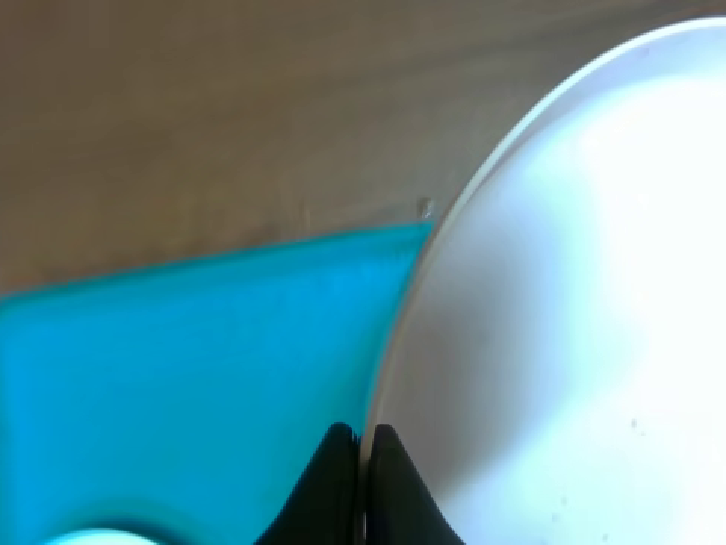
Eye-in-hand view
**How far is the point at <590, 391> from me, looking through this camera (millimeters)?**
131 mm.

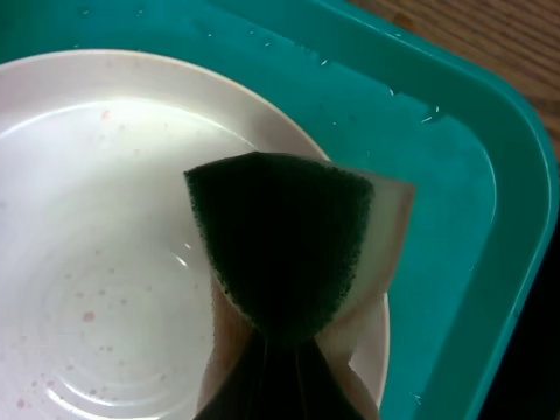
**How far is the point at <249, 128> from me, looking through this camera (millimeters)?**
140 mm.

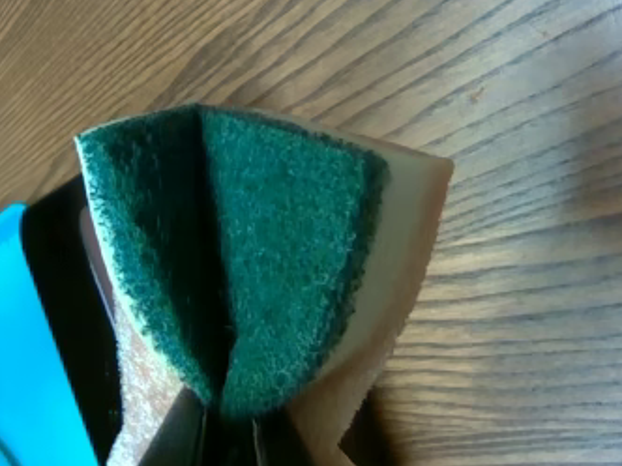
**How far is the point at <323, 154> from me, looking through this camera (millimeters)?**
86 mm.

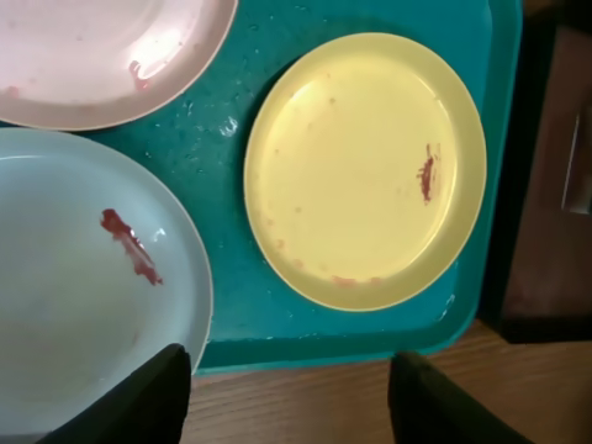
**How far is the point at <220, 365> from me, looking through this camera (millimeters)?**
267 mm.

